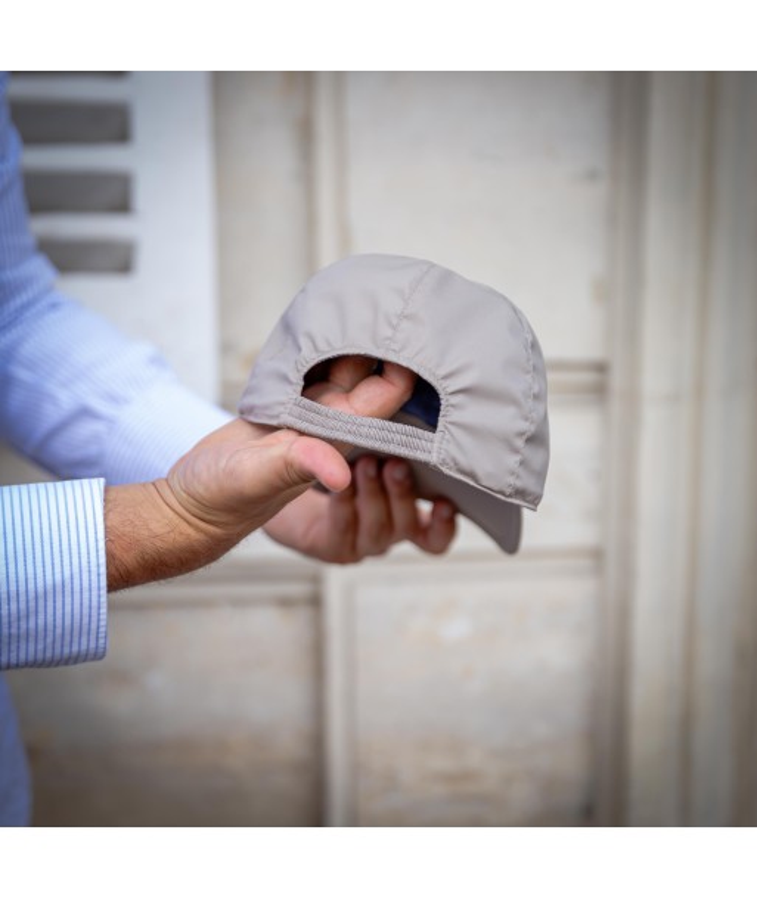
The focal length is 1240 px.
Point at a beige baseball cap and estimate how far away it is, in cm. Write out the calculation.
Pixel: (452, 391)
Opposite edges: (295, 300), (546, 465)
Size in pixels = √((546 - 295)² + (465 - 300)²) = 300 px
True size ≈ 17.5 cm
Depth = focal length · true size / size in pixels = 1240 · 17.5 / 300 = 72.3 cm
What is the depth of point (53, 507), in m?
0.72
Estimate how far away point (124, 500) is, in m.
0.74
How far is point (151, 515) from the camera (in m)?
0.73
